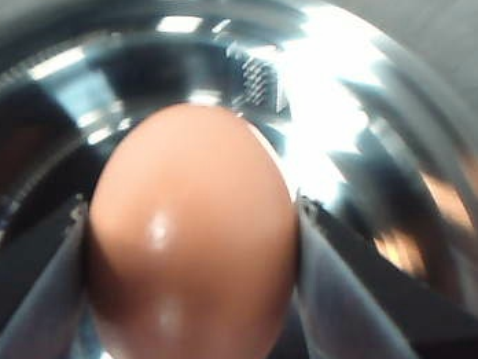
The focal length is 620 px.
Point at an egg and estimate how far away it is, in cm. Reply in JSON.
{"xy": [192, 259], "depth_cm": 10.3}
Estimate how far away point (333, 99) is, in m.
0.216
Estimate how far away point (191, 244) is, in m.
0.104
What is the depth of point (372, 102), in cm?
20.8
